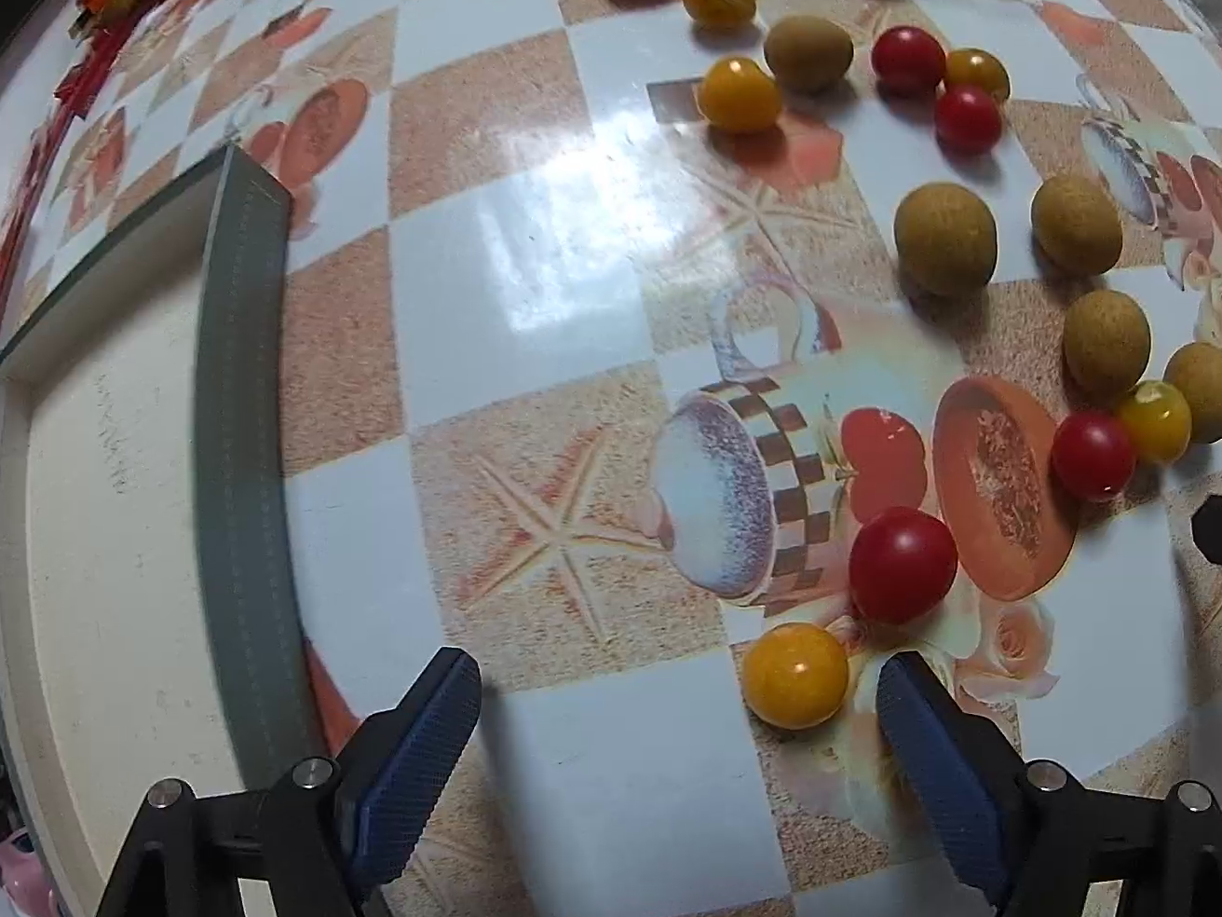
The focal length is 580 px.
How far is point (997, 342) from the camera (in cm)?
12.5
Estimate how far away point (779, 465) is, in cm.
12.5
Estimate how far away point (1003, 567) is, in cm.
11.9
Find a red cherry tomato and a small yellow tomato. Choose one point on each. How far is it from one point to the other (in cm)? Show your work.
Red cherry tomato: at (901, 567), depth: about 10.4 cm
Small yellow tomato: at (797, 663), depth: about 10.5 cm
Difference across the image: about 2.7 cm
Depth difference = 10.5 - 10.4 = 0.1 cm
Straight-line distance = sqrt(difference across the image^2 + depth difference^2) = sqrt(2.7^2 + 0.1^2) = 2.7 cm
